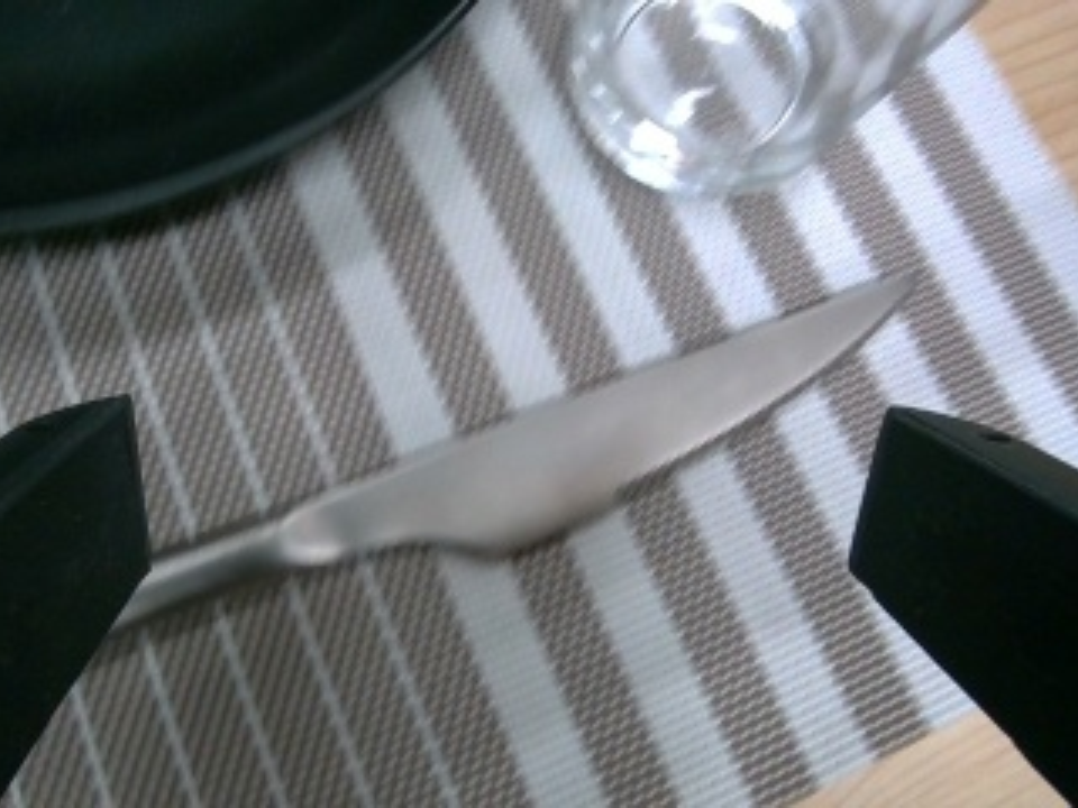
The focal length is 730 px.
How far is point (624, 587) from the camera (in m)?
0.127
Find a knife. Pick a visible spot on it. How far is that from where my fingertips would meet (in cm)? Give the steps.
Where the fingertips would meet: pixel (493, 453), depth ≈ 11.4 cm
Knife: pixel (486, 493), depth ≈ 12.5 cm
Ahead = object depth - fingertip depth = 12.5 - 11.4 = 1.1 cm
Right of the fingertips ≈ 0.0 cm
Down from the fingertips ≈ 0.8 cm
Straight-line distance = √(ahead² + right² + down²) = √(1.1² + 0.0² + 0.8²) = 1.4 cm
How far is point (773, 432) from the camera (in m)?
0.135
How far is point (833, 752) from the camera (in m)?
0.123
